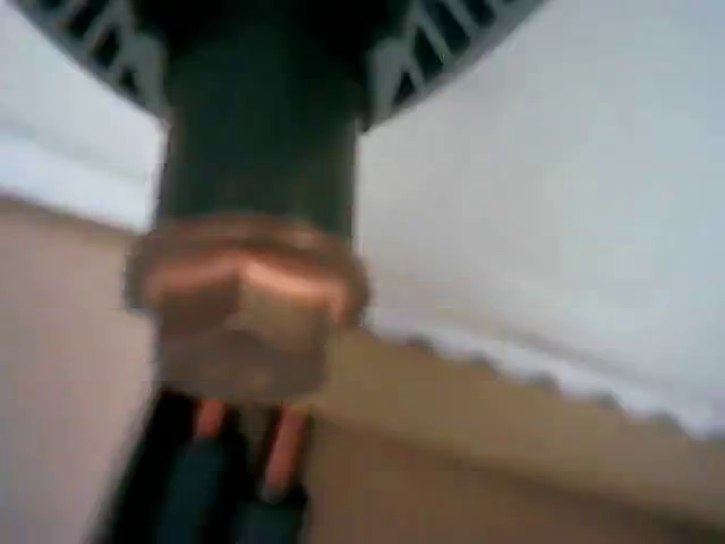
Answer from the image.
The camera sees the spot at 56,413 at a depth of 0.238 metres.
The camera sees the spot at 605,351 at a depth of 0.244 metres.
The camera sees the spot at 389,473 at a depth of 0.224 metres.
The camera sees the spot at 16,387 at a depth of 0.242 metres.
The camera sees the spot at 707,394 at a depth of 0.236 metres.
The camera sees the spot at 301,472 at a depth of 0.225 metres.
